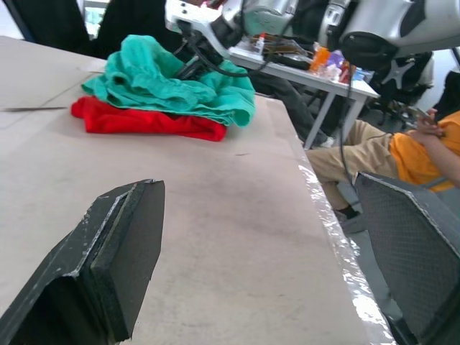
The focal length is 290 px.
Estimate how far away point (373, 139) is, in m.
1.34
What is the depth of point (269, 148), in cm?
42.1
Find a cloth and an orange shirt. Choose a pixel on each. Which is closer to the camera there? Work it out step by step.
Cloth: at (103, 118), depth ≈ 32.9 cm
Orange shirt: at (415, 168), depth ≈ 118.7 cm
Depths: 32.9 < 118.7
Answer: cloth
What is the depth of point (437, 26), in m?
0.27
